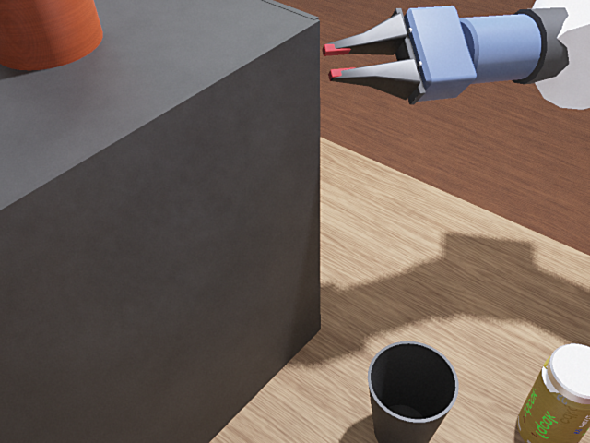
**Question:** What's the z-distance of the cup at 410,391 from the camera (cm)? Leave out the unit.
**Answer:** 67.5

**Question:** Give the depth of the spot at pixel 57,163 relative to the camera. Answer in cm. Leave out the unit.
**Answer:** 35.3

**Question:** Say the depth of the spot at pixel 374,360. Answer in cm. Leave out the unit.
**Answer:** 61.3

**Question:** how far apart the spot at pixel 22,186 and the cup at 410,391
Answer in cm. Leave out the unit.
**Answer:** 49.3

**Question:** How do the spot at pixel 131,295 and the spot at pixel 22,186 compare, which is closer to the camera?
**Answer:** spot at pixel 22,186

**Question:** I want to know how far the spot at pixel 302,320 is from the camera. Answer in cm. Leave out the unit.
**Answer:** 71.8

